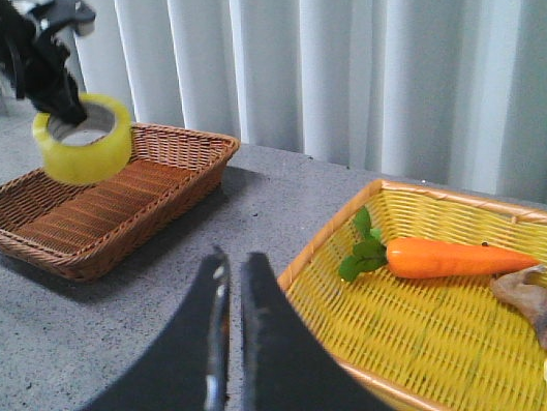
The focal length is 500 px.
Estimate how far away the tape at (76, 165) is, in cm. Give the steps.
Physical size ≈ 9.9 cm
Edge pixels: (42, 152), (130, 124)
Size in the image = sqrt((130 - 42)^2 + (152 - 124)^2) = 92 px
Depth = focal length * physical size / size in the image = 500 * 9.9 / 92 = 53.8 cm
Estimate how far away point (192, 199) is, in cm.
69.6
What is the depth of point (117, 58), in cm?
102.1
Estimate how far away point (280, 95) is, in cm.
86.6
